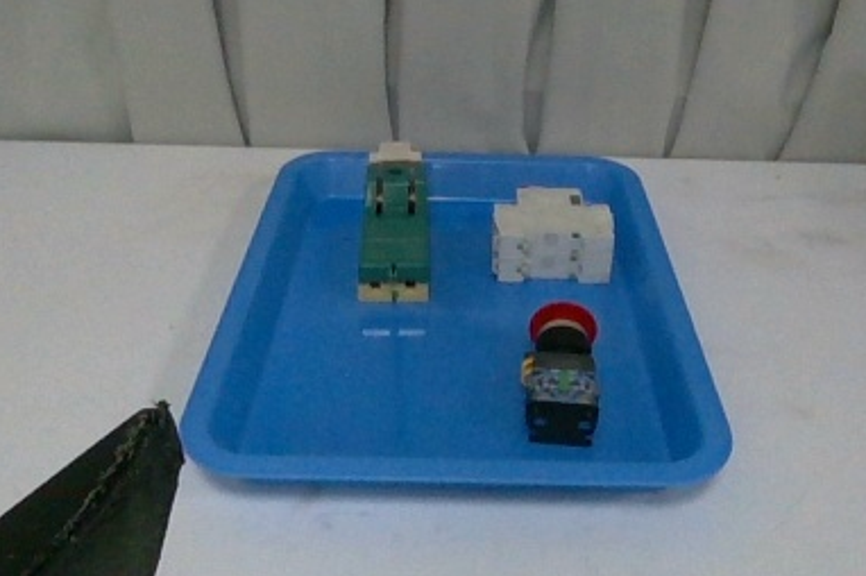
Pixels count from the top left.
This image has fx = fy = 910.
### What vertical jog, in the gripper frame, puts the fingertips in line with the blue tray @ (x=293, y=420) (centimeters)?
26 centimeters down

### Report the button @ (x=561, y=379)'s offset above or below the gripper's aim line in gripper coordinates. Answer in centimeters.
23 centimeters down

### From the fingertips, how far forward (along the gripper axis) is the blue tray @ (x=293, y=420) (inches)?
11 inches

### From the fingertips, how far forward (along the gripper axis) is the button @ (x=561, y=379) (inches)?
11 inches

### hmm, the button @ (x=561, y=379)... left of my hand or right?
right

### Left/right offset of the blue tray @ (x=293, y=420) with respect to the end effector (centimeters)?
9 centimeters left

